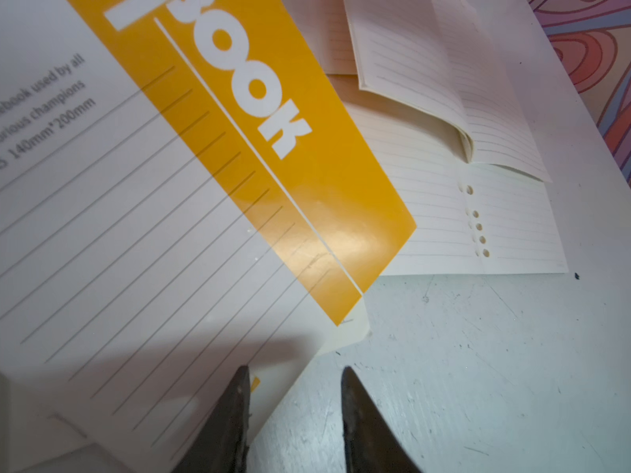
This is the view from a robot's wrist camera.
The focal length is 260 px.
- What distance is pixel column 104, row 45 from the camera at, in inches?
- about 3in
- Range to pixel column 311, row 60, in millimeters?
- about 119mm
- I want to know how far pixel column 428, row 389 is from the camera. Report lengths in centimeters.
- about 16cm
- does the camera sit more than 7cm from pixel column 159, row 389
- yep
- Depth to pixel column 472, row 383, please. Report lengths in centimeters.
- about 18cm
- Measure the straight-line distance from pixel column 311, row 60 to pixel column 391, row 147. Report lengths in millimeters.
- about 96mm
